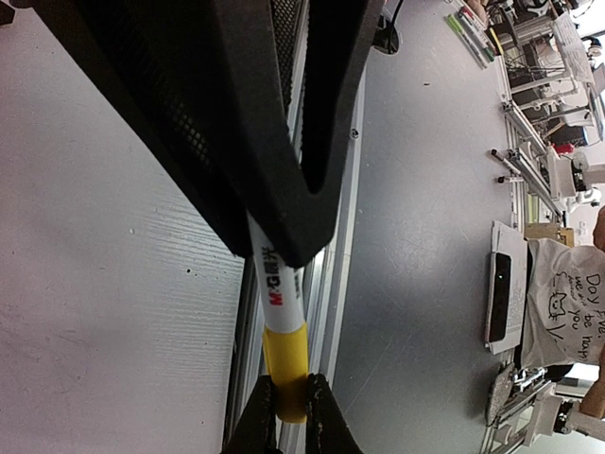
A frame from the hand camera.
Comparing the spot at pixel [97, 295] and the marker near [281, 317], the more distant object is the spot at pixel [97, 295].
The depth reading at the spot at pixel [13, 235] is 6.6 inches.
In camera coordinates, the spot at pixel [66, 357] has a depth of 7.1 inches.
